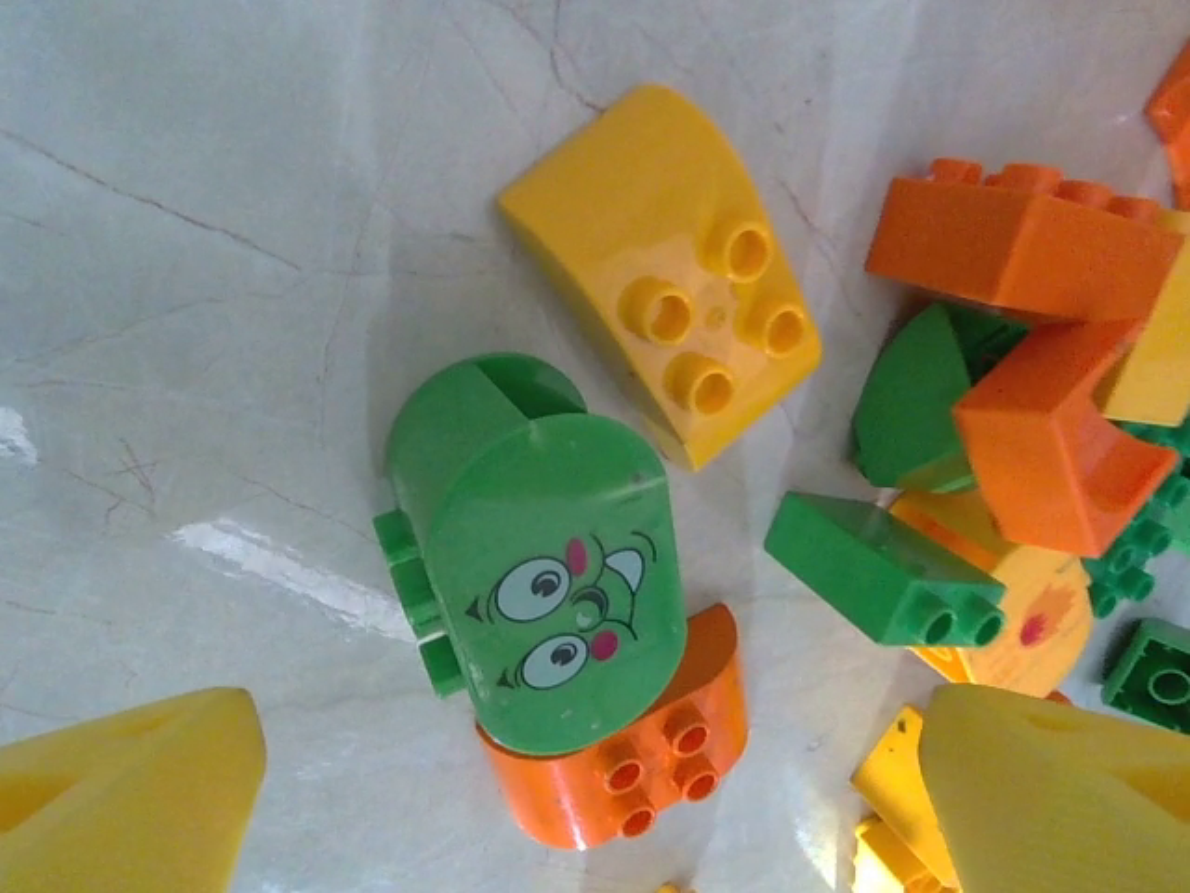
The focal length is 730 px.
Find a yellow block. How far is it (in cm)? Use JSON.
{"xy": [642, 214], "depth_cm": 10.9}
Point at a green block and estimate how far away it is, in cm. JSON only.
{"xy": [912, 594], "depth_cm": 13.8}
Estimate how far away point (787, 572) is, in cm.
17.9
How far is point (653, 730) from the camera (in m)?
0.152
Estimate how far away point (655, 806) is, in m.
0.161
